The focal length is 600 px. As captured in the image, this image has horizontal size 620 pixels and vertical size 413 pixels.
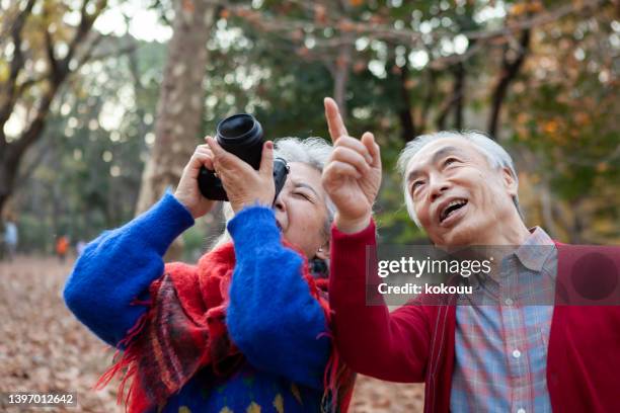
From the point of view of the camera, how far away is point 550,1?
10.1 meters

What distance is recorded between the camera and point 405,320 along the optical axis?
1.78 m

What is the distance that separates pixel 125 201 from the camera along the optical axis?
31547mm

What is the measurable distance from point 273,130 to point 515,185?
9.91 meters

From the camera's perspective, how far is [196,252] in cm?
3122

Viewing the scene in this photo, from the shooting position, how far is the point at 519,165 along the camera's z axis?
1653 centimetres

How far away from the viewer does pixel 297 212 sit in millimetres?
1833

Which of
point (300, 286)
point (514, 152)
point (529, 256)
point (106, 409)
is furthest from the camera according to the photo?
point (514, 152)

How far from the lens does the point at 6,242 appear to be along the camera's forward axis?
907 inches

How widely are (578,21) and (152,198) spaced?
320 inches

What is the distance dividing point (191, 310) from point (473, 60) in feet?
35.2

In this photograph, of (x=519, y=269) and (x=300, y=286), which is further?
(x=519, y=269)

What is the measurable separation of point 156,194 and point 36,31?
7.08 meters

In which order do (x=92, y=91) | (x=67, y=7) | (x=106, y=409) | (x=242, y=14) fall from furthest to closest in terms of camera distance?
(x=92, y=91), (x=67, y=7), (x=242, y=14), (x=106, y=409)

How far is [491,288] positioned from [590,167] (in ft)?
36.2

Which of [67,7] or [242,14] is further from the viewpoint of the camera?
[67,7]

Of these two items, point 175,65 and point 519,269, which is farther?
point 175,65

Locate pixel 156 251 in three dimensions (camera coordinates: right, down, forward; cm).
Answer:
(-45, 13, 175)

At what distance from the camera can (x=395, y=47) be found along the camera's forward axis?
1072 centimetres

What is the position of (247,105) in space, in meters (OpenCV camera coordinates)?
(-1.27, -2.06, 12.29)

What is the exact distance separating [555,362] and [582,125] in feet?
32.7

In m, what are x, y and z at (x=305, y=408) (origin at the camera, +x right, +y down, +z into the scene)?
(-0.01, 0.56, 1.67)

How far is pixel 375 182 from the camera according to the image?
1.55m
